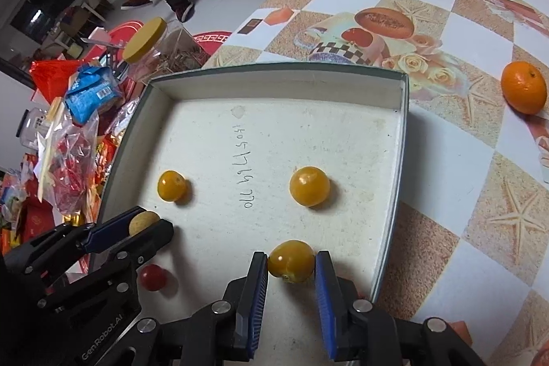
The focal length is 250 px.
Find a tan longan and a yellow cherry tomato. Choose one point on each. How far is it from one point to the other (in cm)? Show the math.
Tan longan: at (142, 223), depth ~ 15.3 cm
Yellow cherry tomato: at (290, 260), depth ~ 11.1 cm
Difference in the image plane ~ 10.5 cm
Depth difference = 15.3 - 11.1 = 4.2 cm
Distance = sqrt(difference in the image plane**2 + depth difference**2) = sqrt(10.5**2 + 4.2**2) = 11.3 cm
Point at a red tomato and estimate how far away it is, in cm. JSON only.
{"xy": [152, 277], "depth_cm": 14.8}
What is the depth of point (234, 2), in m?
1.141
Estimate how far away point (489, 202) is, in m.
0.112
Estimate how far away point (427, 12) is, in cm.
15.0
